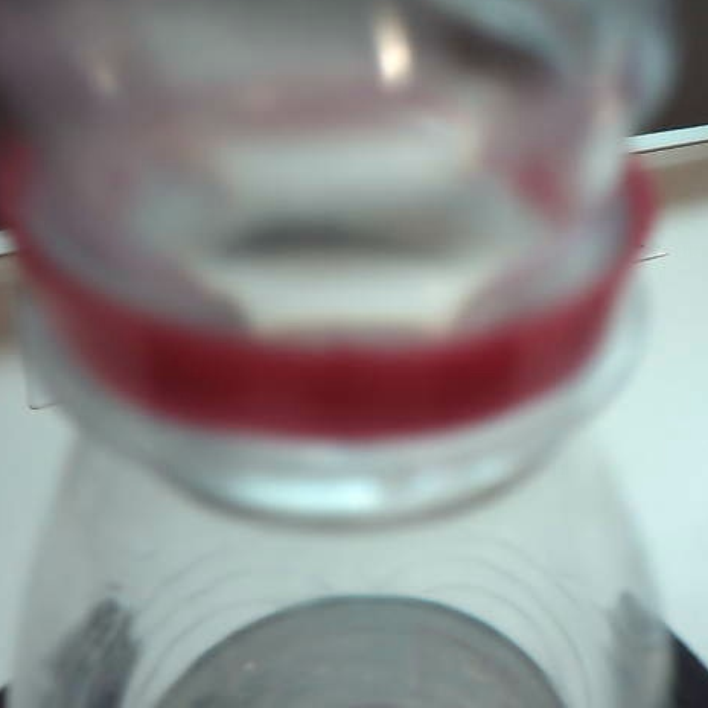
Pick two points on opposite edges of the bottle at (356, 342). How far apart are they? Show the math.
True span ≈ 32.9 cm
Endpoints: (28, 344), (632, 341)
Apparent span = sqrt((632 - 28)^2 + (344 - 341)^2) = 604 px
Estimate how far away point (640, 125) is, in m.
0.60
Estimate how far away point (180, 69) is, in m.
0.41
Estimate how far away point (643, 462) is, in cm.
32.2
